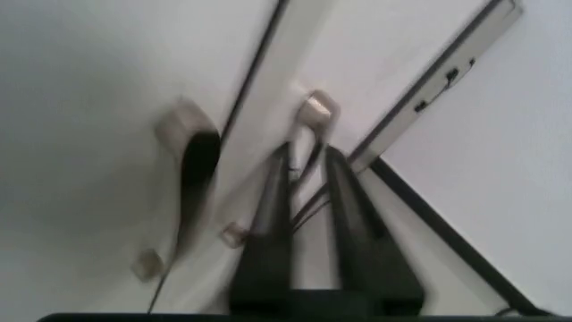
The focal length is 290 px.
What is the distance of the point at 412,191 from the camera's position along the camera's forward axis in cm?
89.4
